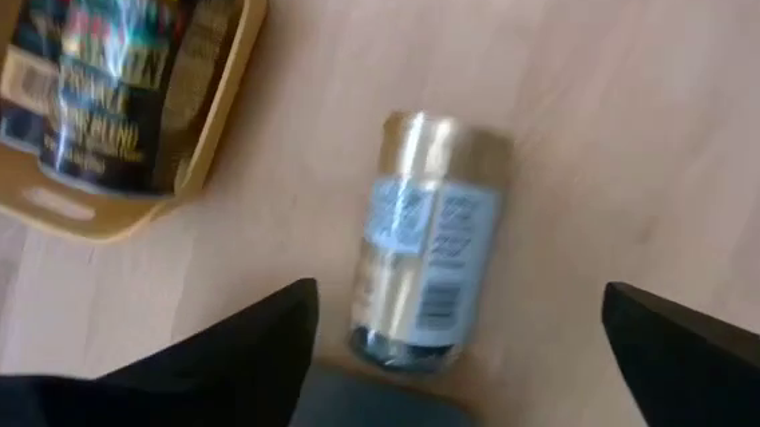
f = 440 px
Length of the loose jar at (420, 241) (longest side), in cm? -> I'd say 11.3 centimetres.
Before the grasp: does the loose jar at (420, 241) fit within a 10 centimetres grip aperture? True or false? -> true
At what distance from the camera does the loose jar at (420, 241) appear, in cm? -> It's about 18.2 centimetres away.
